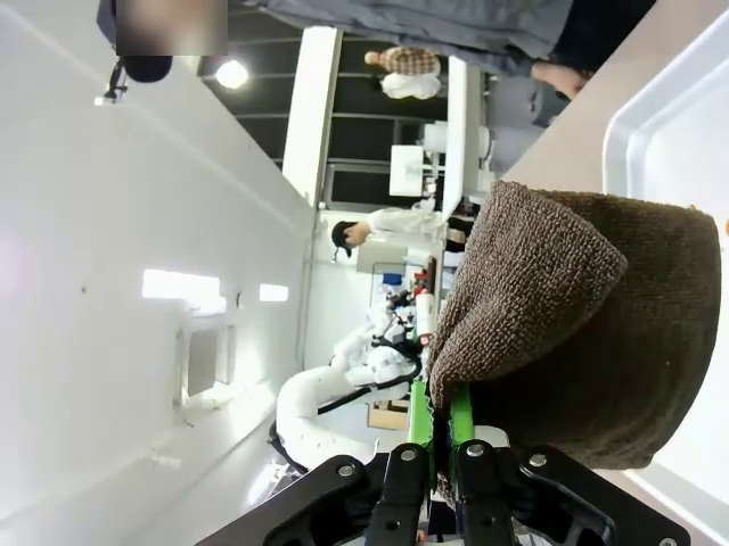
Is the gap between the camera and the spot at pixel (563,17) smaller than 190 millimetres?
no
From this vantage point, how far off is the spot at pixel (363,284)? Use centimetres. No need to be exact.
The spot at pixel (363,284) sits about 587 centimetres away.
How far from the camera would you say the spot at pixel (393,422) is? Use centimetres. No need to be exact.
That's 338 centimetres.
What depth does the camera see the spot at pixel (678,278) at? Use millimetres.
117 millimetres, roughly.
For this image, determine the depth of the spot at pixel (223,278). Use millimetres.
The camera is 3507 millimetres from the spot at pixel (223,278).
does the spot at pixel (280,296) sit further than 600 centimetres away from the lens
no
